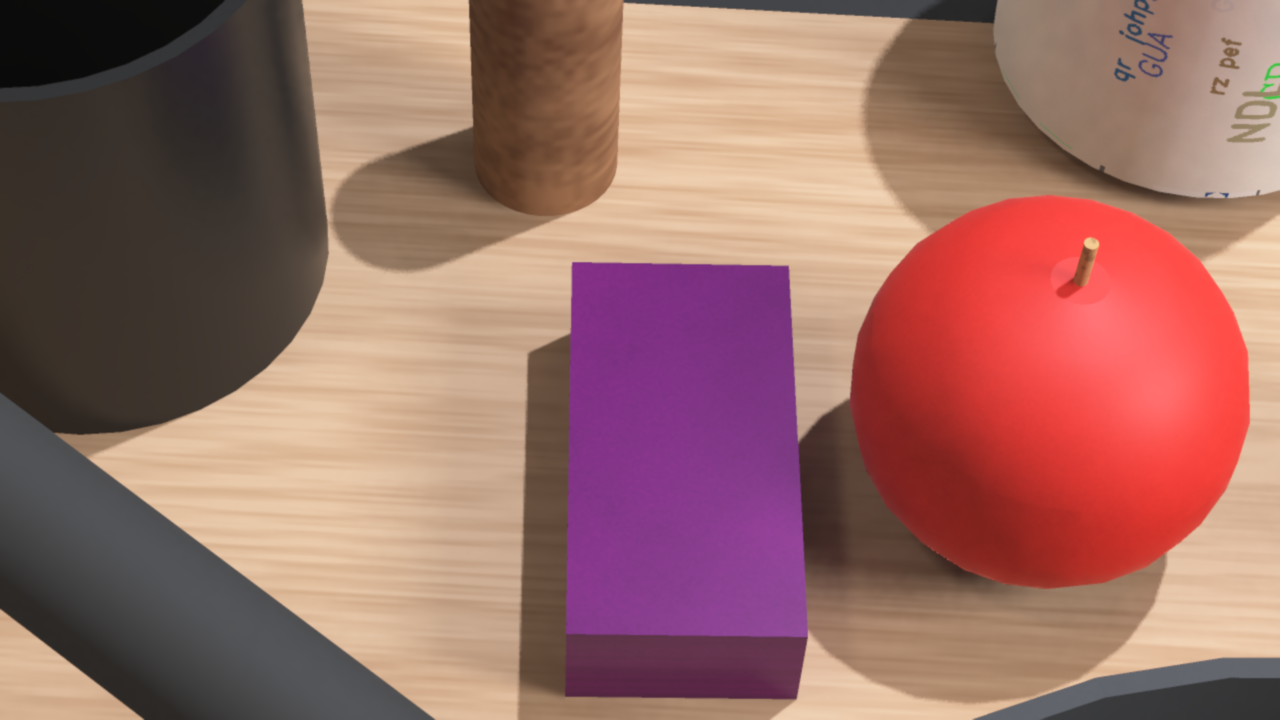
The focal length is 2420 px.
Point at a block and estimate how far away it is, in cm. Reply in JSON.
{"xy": [683, 484], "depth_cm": 43.7}
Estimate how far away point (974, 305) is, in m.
0.413
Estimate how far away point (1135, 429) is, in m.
0.406
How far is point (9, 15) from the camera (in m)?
0.490
